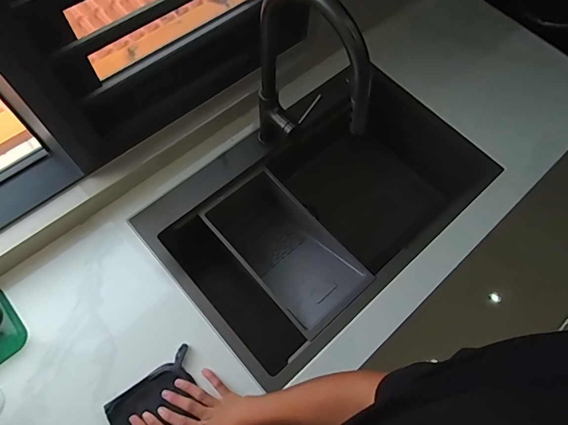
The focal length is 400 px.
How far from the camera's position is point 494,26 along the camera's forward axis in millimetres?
1136

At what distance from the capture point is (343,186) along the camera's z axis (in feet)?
3.43

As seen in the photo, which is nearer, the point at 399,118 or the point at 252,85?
the point at 252,85

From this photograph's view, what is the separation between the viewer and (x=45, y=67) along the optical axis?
587 mm

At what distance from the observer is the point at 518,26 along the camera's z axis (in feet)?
3.63

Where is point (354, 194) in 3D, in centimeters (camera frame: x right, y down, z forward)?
(18.8, -4.9, 105.5)

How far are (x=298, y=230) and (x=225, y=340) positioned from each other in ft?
1.15

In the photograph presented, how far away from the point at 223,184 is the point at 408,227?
1.670 feet

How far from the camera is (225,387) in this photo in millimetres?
719

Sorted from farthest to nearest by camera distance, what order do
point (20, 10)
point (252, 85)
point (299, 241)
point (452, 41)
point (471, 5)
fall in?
point (452, 41) > point (471, 5) > point (299, 241) > point (252, 85) > point (20, 10)

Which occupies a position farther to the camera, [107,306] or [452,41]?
[452,41]

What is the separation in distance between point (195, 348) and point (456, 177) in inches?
29.95

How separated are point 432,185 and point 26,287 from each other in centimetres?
100.3

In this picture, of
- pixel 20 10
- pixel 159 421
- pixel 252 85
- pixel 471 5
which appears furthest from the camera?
pixel 471 5

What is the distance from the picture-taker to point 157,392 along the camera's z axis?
0.71 metres

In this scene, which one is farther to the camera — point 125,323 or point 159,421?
point 125,323

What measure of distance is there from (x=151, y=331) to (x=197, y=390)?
0.15 metres

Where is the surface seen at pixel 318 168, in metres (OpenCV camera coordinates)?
(0.091, -0.116, 1.033)

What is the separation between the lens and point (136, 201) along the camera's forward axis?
0.87 metres

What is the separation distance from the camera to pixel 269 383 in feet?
2.43

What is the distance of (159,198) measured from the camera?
0.88 m

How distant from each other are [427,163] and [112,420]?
922 millimetres

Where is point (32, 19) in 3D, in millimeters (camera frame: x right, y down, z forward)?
(-351, -269, 552)
